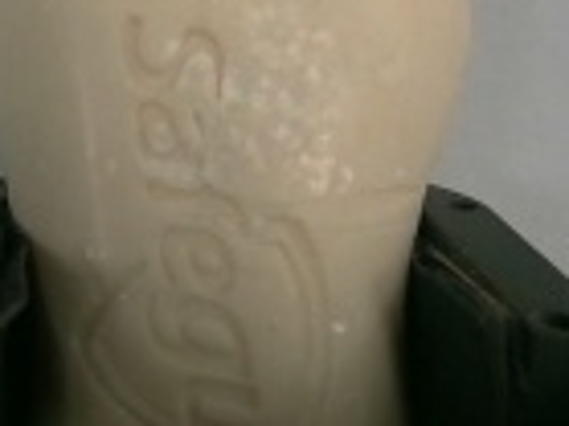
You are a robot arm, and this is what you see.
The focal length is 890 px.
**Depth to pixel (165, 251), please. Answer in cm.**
6.8 centimetres

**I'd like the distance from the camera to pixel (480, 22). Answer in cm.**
11.3 centimetres

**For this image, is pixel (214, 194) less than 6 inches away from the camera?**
yes

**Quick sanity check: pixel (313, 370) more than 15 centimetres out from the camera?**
no

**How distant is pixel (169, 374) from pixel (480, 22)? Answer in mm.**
65 millimetres

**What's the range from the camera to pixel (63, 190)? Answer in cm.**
6.9 centimetres

